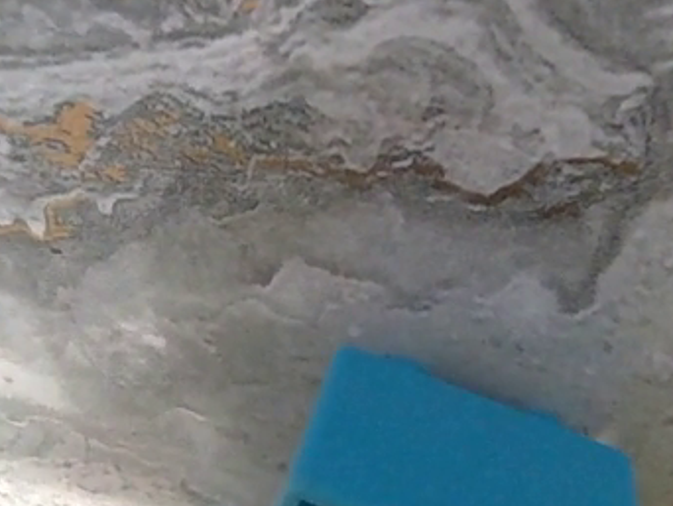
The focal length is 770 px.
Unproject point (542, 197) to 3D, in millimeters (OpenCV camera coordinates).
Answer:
(19, -5, 69)

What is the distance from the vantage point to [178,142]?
74 mm

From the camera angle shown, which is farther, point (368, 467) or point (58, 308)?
point (58, 308)

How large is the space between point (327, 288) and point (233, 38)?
0.085 ft

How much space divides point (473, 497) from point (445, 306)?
0.77 inches

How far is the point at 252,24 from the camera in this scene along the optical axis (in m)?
0.067

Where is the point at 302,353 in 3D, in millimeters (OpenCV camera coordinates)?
(-4, 11, 84)

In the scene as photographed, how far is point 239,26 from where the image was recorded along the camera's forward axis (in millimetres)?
67

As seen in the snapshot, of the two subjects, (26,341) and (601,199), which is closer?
(601,199)

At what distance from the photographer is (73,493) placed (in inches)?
4.07

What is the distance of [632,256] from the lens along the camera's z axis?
0.070m

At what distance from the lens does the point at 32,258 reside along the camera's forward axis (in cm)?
8.5

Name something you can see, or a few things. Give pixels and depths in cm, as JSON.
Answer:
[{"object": "light blue lego", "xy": [467, 489], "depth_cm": 6.6}]

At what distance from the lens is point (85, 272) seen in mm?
84

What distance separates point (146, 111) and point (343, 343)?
0.100 feet

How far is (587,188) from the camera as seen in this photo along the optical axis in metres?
0.068
